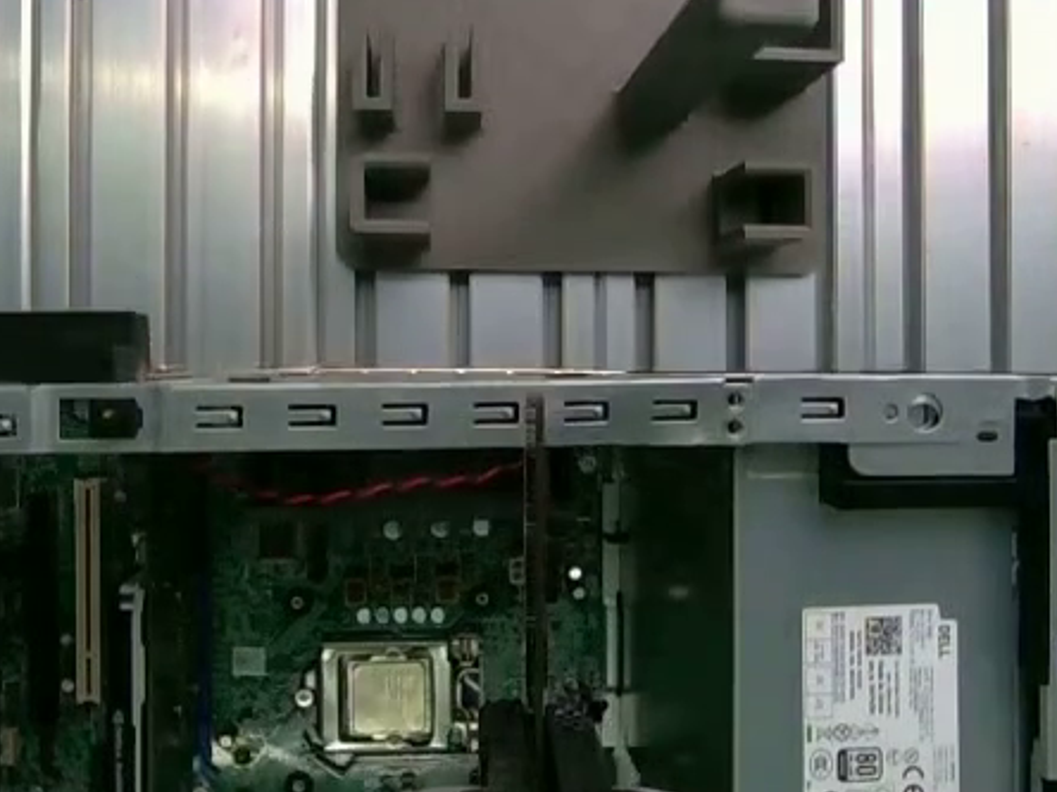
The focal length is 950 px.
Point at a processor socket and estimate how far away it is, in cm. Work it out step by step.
Location: (386, 693)
Edge pixels: (320, 698), (451, 698)
Size in pixels = 451 - 320 = 131 px
Real size ~ 5.2 cm
Distance from the camera = focal length * real size / size in pixels = 950 * 5.2 / 131 = 37.7 cm
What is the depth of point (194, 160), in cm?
39.2
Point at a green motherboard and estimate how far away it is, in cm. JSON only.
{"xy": [227, 657], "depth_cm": 37.9}
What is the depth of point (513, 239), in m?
0.394
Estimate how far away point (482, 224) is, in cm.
39.4
